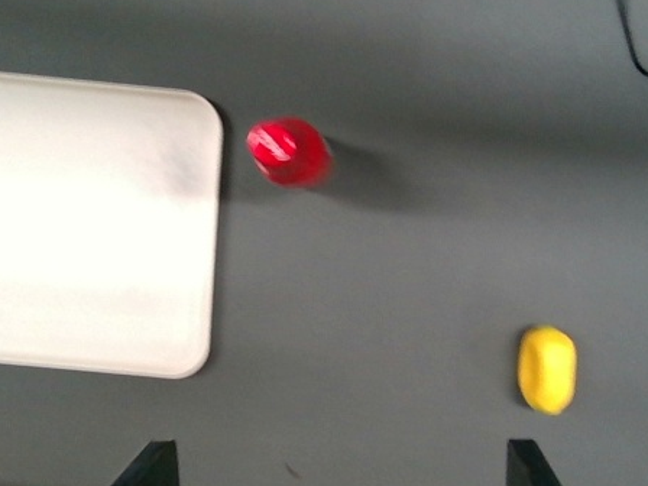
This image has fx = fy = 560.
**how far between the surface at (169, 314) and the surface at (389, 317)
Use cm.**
21.1 cm

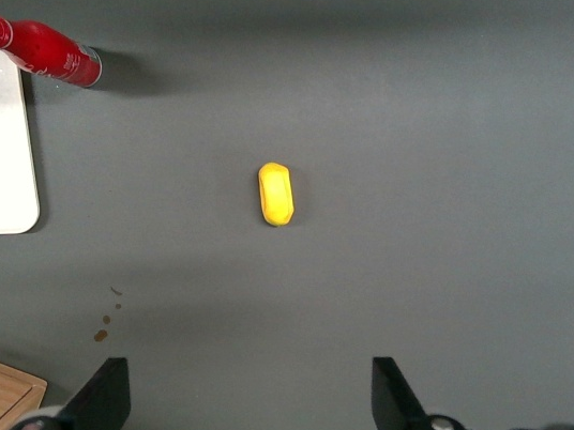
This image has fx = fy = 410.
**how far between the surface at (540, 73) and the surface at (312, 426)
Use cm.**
59.7 cm

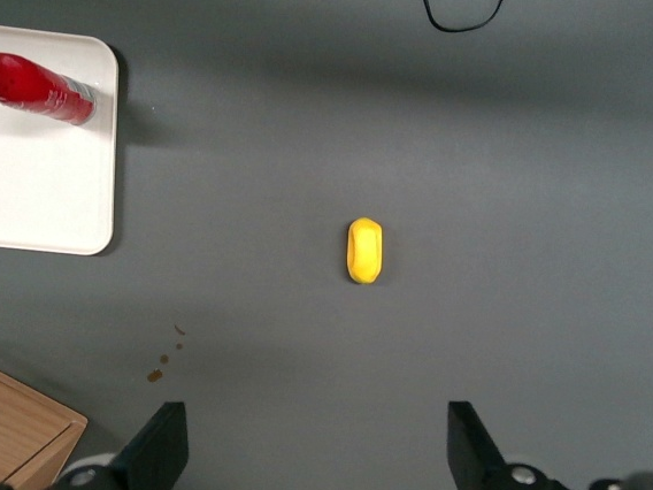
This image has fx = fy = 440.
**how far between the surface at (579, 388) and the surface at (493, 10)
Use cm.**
52.2 cm

